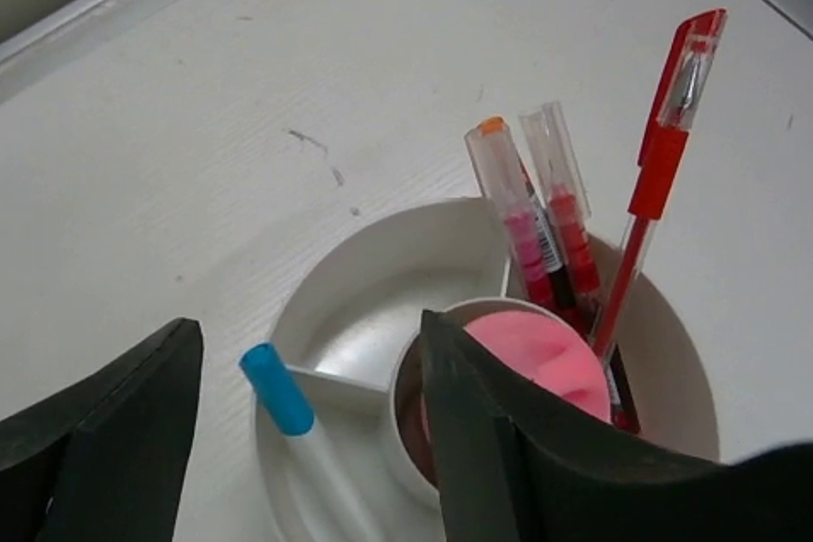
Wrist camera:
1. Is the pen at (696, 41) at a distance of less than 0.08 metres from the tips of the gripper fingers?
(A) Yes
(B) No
B
